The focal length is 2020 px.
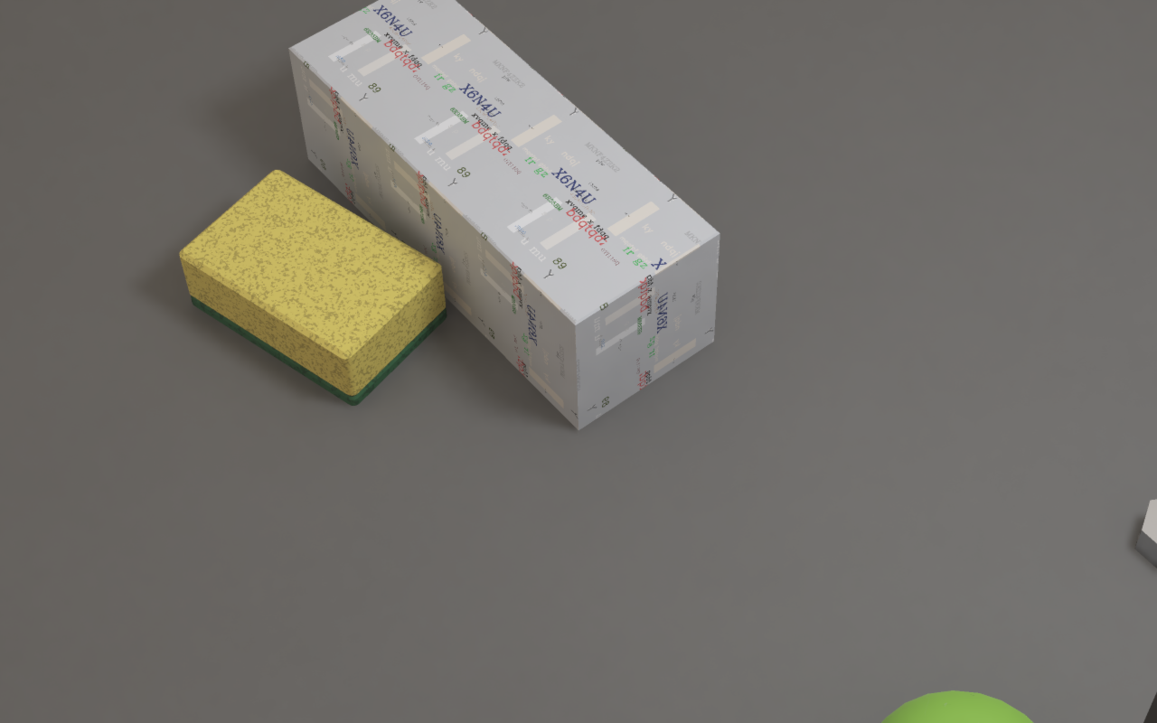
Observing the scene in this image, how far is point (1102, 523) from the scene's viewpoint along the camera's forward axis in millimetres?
789

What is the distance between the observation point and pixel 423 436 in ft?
2.69

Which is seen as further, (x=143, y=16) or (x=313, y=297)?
(x=143, y=16)

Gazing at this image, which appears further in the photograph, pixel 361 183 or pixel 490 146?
pixel 361 183

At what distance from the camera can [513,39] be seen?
96.2 cm

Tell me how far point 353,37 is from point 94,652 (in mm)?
282

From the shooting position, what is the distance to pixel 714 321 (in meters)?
0.84

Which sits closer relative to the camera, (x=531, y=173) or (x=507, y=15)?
(x=531, y=173)

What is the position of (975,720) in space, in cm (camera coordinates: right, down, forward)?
(13.1, 11.9, 66.7)

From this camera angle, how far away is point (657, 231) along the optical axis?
2.601 ft

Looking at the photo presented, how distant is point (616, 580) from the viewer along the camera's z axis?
0.78 metres

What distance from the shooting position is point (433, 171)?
81.5 centimetres

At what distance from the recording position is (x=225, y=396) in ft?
2.74

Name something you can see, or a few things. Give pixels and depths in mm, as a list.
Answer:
- sponge (315, 286): 826 mm

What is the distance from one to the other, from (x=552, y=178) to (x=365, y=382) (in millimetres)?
114

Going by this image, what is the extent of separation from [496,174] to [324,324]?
92 millimetres

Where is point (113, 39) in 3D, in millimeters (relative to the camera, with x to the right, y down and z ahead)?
(-223, -155, 967)

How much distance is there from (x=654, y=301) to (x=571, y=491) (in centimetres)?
8.3
